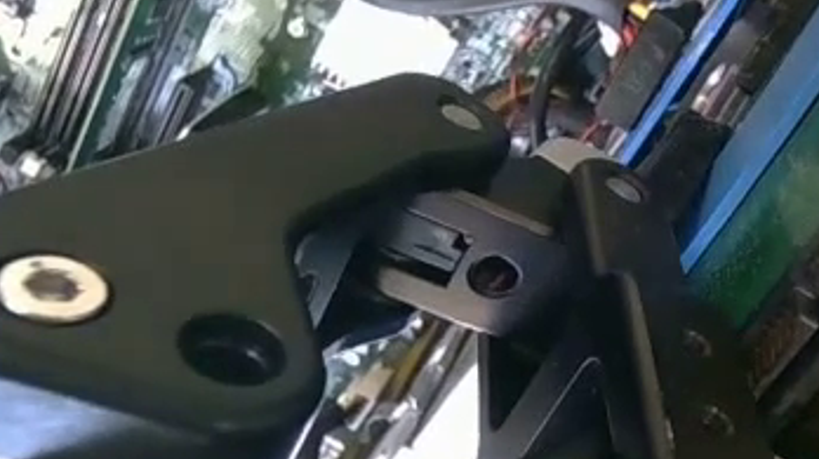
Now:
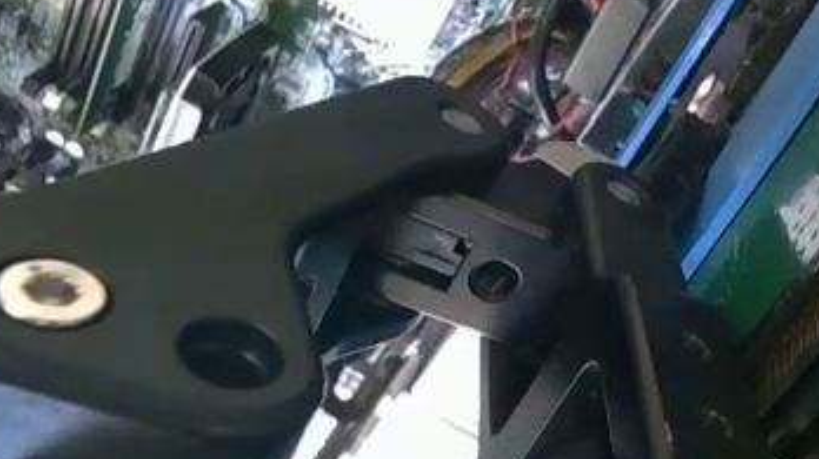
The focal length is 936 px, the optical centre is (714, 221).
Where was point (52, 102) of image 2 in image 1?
[31, 168]
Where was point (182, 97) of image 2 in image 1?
hidden
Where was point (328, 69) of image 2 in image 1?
hidden
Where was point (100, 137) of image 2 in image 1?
hidden
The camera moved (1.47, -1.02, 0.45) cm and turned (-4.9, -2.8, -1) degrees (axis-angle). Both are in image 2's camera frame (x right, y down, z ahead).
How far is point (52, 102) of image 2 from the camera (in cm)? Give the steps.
Same point in image 1: (31, 168)
Lens distortion: too large to triangulate
Estimated depth ≈ 39.8 cm
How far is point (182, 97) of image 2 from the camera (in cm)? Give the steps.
Same point in image 1: hidden, so can't triangulate
Estimated depth ≈ 33.1 cm
